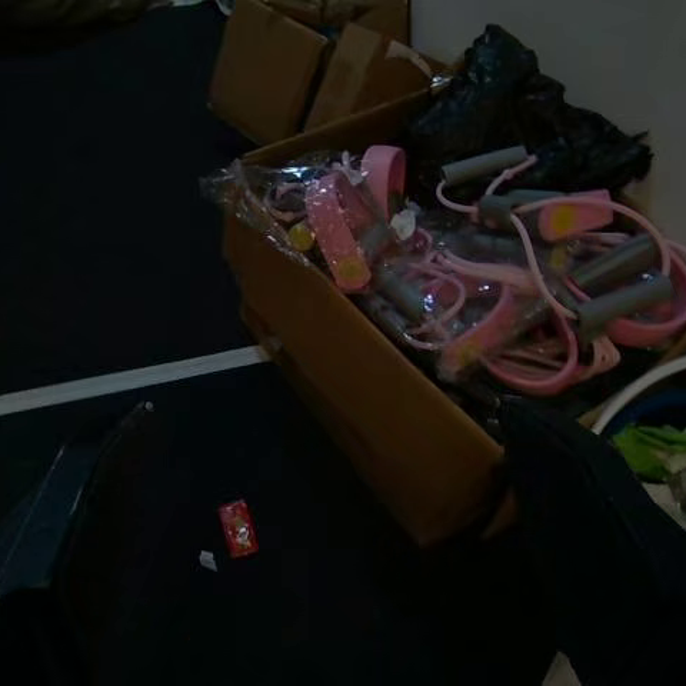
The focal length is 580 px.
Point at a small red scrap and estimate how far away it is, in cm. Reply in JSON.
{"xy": [235, 513], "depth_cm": 75.2}
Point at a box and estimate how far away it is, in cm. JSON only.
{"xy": [273, 57], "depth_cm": 101.9}
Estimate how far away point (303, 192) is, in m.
0.617
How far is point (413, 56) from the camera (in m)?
0.910
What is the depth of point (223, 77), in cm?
111.8
